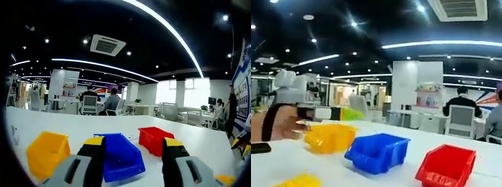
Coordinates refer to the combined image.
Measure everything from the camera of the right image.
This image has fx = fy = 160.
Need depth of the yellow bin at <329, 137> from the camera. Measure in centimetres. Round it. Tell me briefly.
From the viewpoint of this photo, the yellow bin at <329, 137> is 50 centimetres away.
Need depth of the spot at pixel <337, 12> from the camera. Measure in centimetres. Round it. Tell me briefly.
From the viewpoint of this photo, the spot at pixel <337, 12> is 299 centimetres away.
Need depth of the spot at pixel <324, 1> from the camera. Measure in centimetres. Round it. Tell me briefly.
From the viewpoint of this photo, the spot at pixel <324, 1> is 259 centimetres away.
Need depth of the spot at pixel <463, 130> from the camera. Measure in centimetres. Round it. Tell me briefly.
From the viewpoint of this photo, the spot at pixel <463, 130> is 239 centimetres away.
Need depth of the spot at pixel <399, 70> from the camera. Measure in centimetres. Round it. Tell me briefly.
From the viewpoint of this photo, the spot at pixel <399, 70> is 540 centimetres away.
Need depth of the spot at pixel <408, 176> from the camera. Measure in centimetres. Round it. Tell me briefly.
From the viewpoint of this photo, the spot at pixel <408, 176> is 39 centimetres away.
